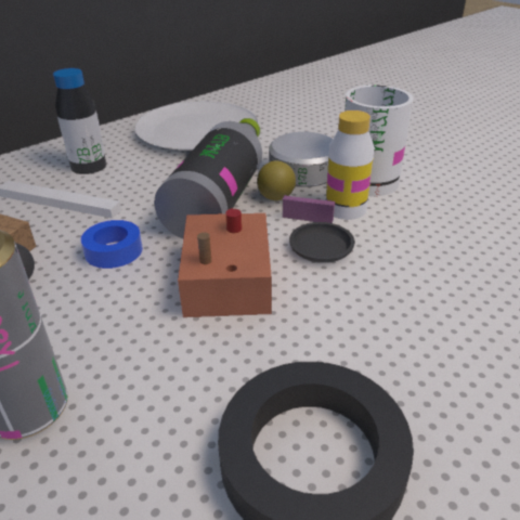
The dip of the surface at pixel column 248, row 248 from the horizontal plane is 0°.
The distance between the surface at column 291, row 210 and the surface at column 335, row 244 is 0.06 m.
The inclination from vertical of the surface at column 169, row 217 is 0°.
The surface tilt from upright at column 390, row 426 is 90°.
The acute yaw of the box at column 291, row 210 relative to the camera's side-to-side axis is 15°.
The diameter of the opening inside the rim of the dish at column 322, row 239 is 0.06 m.
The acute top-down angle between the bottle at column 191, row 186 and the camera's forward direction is 16°.
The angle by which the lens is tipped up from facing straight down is 53°.
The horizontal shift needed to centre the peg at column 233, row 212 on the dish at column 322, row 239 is 0.09 m.
